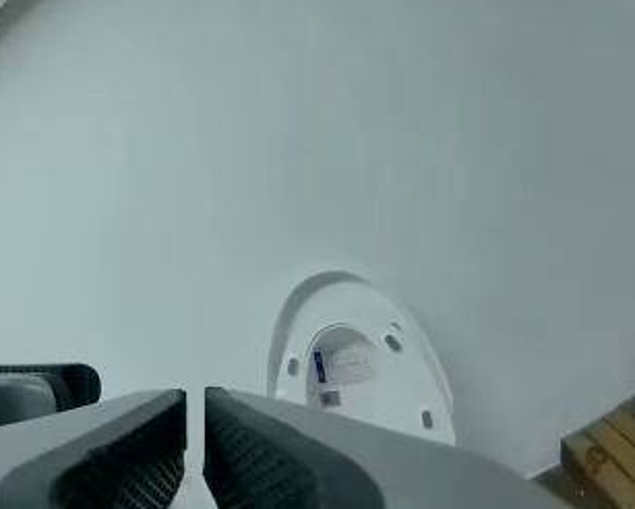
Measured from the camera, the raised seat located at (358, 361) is 80.9 cm away.
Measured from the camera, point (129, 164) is 84.2 cm away.
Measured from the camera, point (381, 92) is 83.6 cm away.
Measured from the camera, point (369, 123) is 84.2 cm away.
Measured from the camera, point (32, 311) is 87.8 cm away.
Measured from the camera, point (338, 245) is 86.5 cm away.
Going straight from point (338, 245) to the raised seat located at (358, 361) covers 29.8 cm.
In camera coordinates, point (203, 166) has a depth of 84.3 cm.
